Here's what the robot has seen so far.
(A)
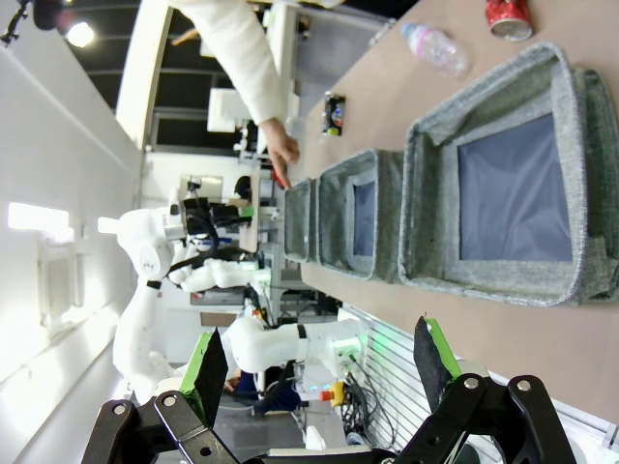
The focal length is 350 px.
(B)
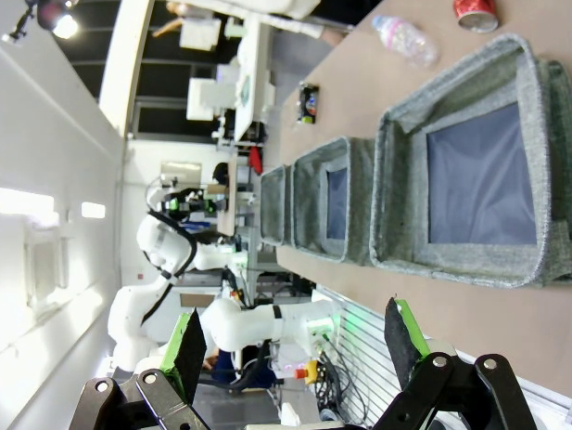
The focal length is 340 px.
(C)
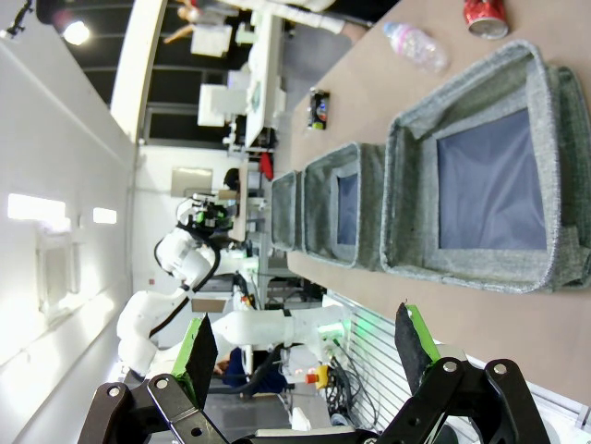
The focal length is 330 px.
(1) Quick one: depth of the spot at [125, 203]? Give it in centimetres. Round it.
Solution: 536
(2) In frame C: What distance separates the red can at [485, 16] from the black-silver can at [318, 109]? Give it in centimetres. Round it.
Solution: 62
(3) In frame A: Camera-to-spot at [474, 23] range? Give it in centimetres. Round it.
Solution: 40
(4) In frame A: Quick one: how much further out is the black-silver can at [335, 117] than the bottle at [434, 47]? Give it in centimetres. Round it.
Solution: 45
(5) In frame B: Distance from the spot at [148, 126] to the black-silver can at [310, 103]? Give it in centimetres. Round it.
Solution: 577
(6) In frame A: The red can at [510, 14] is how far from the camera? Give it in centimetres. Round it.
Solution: 28
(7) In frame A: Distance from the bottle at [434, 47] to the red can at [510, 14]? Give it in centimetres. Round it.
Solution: 16
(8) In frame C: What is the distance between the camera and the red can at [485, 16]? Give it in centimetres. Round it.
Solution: 28
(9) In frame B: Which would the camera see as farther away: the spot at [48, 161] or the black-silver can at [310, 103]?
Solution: spot at [48, 161]
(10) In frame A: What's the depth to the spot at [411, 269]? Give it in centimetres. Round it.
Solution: 45
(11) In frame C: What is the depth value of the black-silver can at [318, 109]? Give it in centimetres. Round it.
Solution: 88
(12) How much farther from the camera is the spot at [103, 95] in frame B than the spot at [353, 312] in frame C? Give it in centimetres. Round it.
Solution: 403
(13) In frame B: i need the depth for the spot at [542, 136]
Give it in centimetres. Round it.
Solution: 20
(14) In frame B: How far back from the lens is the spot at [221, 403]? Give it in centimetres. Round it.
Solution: 418
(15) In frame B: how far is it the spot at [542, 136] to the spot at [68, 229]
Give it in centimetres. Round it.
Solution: 404
